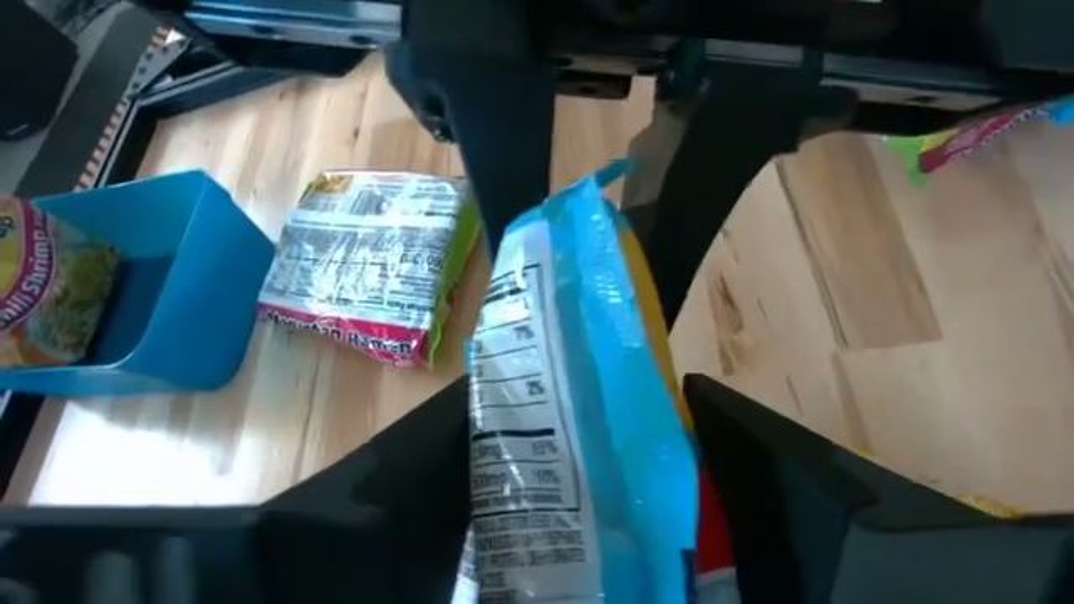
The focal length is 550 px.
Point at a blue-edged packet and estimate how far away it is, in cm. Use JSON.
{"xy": [563, 420], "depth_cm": 7.5}
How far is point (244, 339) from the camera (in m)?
0.338
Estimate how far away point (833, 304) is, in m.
0.238
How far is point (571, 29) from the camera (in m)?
0.105
